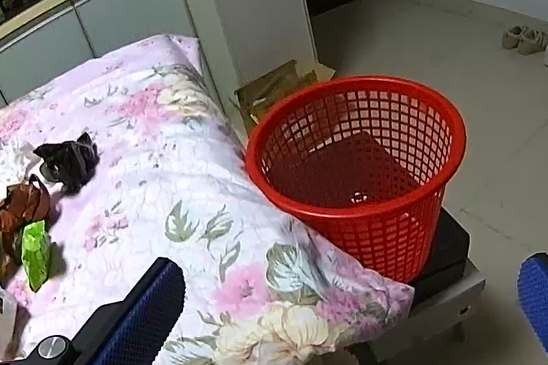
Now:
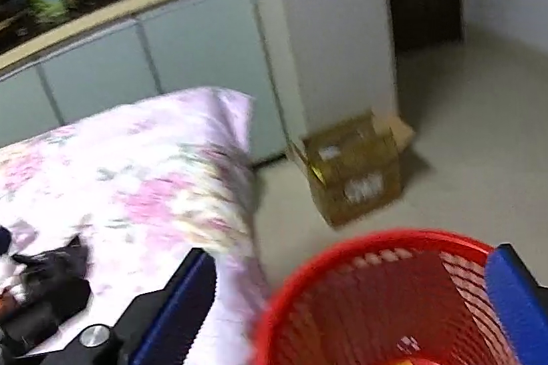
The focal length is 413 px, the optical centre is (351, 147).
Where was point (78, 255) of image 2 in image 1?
[90, 144]
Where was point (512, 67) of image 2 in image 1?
[419, 12]
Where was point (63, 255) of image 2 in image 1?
[78, 144]
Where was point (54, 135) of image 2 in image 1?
[32, 95]
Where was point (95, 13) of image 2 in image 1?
[33, 7]
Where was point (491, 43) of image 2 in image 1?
out of view
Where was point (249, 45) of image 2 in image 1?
[176, 17]
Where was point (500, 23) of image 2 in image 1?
out of view
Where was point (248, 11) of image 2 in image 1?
out of view
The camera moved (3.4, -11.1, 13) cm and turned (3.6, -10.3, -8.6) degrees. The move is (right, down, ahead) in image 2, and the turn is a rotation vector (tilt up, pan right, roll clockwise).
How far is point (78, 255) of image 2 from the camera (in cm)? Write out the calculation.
In image 1: (90, 144)
Lens distortion: too large to triangulate
Estimated depth ≈ 30.3 cm
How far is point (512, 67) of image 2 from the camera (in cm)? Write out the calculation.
In image 1: (419, 12)
Lens distortion: too large to triangulate
Estimated depth ≈ 206.1 cm
